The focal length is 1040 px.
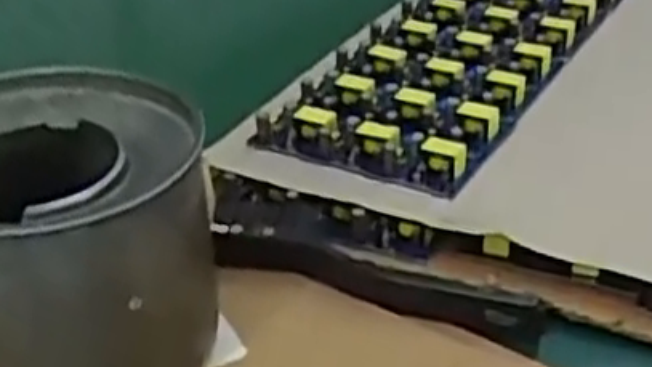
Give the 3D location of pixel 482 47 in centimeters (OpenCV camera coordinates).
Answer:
(10.7, -9.2, 70.7)

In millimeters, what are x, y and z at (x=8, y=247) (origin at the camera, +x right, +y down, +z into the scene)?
(-118, 24, 396)

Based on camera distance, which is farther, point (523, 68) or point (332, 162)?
point (523, 68)

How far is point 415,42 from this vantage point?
72.5cm

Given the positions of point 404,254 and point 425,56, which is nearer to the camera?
point 404,254

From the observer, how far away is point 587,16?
773 millimetres

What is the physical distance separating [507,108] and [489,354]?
8.04 inches

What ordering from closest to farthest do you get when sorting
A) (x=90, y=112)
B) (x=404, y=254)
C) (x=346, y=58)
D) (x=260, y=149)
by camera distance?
(x=90, y=112), (x=404, y=254), (x=260, y=149), (x=346, y=58)

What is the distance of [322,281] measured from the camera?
547 mm

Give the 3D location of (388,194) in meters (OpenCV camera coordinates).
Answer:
(0.034, 0.006, 0.569)

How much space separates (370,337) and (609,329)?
0.386ft

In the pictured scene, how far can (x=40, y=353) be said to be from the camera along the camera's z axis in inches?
16.88

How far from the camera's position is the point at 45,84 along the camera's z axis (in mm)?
506

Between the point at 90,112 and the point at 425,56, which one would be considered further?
the point at 425,56

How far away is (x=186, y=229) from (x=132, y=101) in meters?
0.080

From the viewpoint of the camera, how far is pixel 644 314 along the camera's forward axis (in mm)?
496

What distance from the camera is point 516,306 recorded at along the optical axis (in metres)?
0.500

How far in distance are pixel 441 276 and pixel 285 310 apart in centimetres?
8.2

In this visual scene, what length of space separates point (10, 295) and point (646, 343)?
0.957ft

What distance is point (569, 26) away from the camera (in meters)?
0.748

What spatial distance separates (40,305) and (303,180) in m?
0.206

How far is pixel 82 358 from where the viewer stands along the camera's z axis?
43.8 cm

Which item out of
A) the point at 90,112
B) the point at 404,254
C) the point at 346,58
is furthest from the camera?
the point at 346,58
